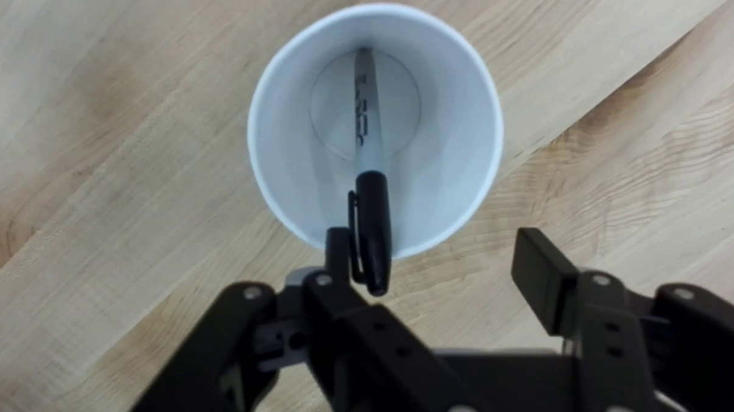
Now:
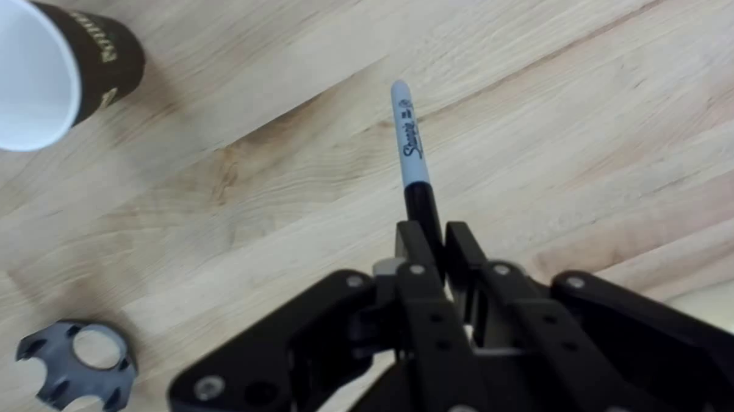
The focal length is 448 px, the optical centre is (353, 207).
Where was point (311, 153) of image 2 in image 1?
[674, 122]
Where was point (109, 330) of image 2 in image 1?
out of view
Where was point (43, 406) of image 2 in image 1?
out of view
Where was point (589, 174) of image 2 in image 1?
out of view
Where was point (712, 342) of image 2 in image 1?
on the gripper
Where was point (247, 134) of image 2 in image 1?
[581, 117]
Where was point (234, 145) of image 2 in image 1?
[563, 137]
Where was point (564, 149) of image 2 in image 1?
out of view
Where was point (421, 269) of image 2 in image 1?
on the gripper
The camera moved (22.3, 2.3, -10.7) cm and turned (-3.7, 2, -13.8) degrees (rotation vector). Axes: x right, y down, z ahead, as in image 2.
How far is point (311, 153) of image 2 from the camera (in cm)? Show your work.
In image 1: (674, 122)
Lens distortion: small
With the camera's turn undone = (674, 122) rotated by (3.7, -2, 13.8) degrees = (668, 171)
Parallax in x = 668 - 311 = 357 px
Pixels from centre = 668 - 353 = 315 px
Depth = (focal length · move right - pixels from centre · move ahead) / parallax = (448 · 22.3 - 315 · (-10.7)) / 357 = (9990.4 - (-3370.5)) / 357 = 13360.9 / 357 = 37.4 cm
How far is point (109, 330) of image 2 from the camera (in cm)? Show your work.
In image 1: out of view, so can't triangulate
Estimated depth ≈ 43.6 cm
